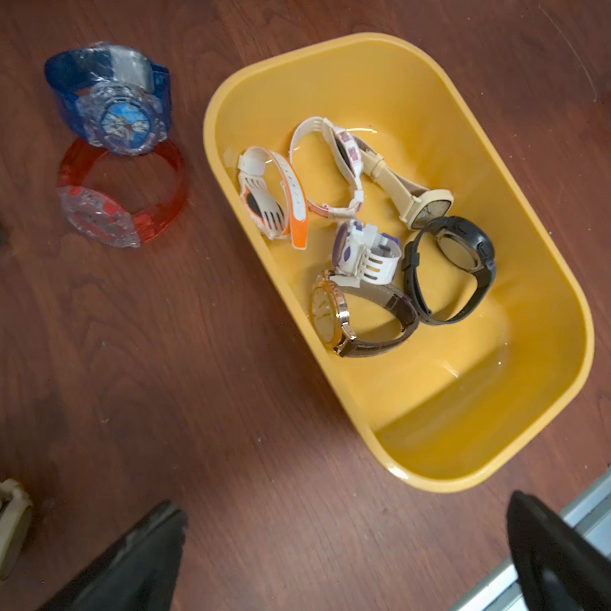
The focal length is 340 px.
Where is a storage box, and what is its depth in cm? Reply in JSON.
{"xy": [447, 404], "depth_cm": 23.7}
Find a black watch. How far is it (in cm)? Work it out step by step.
Pixel: (464, 243)
Endpoints: (445, 217), (453, 322)
Apparent span = √((453 − 445)² + (322 − 217)²) = 105 px
Actual span ≈ 7.2 cm
Distance from the camera = focal length × actual span ÷ apparent span = 340 × 7.2 ÷ 105 = 23.3 cm
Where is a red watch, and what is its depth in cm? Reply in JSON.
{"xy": [98, 215], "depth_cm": 18.6}
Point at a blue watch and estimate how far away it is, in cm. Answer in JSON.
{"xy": [117, 115], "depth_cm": 18.9}
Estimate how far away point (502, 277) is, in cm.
24.8
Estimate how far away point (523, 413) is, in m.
0.197
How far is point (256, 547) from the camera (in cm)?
19.8
